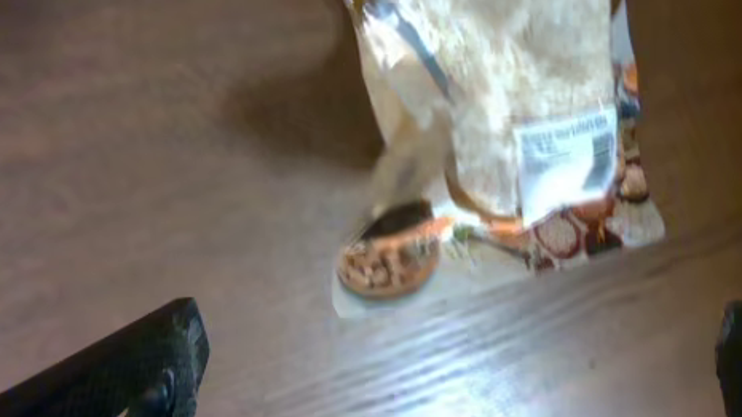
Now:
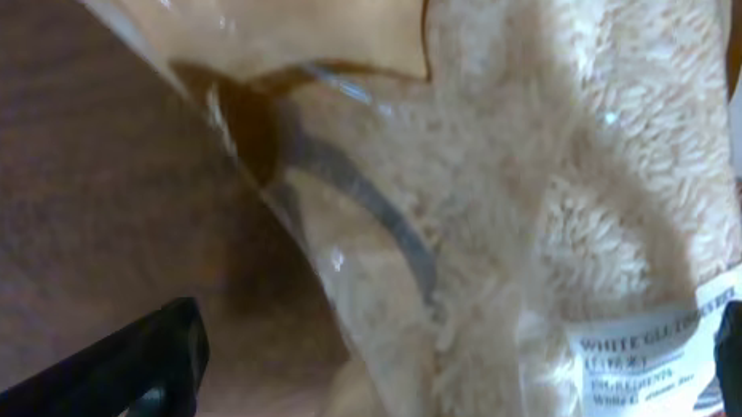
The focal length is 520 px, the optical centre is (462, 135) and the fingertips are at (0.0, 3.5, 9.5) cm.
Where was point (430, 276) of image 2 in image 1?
[446, 90]
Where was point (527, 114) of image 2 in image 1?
[501, 5]
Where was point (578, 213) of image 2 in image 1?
[525, 65]
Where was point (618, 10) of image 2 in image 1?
out of view
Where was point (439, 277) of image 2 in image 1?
[450, 91]
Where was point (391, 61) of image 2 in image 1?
out of view
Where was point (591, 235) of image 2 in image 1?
[531, 79]
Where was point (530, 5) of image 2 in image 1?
out of view
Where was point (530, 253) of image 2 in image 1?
[498, 84]
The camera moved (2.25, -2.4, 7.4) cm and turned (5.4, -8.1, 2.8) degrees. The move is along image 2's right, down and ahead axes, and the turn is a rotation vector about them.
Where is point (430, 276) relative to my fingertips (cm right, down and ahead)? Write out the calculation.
Match in image 1: (446, 90)
Lens distortion: small
With the camera's turn undone = (446, 90) rotated by (-5.4, 8.1, -2.8) degrees = (519, 138)
Parallax in y = 138 - 276 = -138 px
Pixels from centre = 138 - 135 = 3 px
Depth = (focal length * move down - pixels from centre * move ahead) / parallax = (520 * (-2.4) - 3 * 7.4) / (-138) = (-1248 - 22.2) / (-138) = -1270.2 / (-138) = 9.2 cm
Right of the camera = (x - centre x) * depth / focal length = (430 - 462) * 9.2 / 520 = -0.6 cm
Down from the camera = (y - centre y) * depth / focal length = (276 - 135) * 9.2 / 520 = 2.5 cm
From the fingertips = (right, down, depth) - fingertips = (-0.6, 2.5, 9.2) - (0.0, 3.5, 9.5) = (-0.6, -1.0, -0.3) cm
Is that point where the fingertips would close? maybe
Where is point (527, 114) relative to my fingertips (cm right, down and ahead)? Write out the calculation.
Match in image 1: (501, 5)
Lens distortion: small
With the camera's turn undone = (501, 5) rotated by (-5.4, 8.1, -2.8) degrees = (569, 50)
Parallax in y = 50 - 114 = -64 px
Pixels from centre = 50 - 135 = -85 px
Depth = (focal length * move down - pixels from centre * move ahead) / parallax = (520 * (-2.4) - (-85) * 7.4) / (-64) = (-1248 - (-629)) / (-64) = -619 / (-64) = 9.7 cm
Right of the camera = (x - centre x) * depth / focal length = (527 - 462) * 9.7 / 520 = 1.2 cm
Down from the camera = (y - centre y) * depth / focal length = (114 - 135) * 9.7 / 520 = -0.4 cm
From the fingertips = (right, down, depth) - fingertips = (1.2, -0.4, 9.7) - (0.0, 3.5, 9.5) = (1.2, -3.9, 0.2) cm
Is that point where the fingertips would close? no
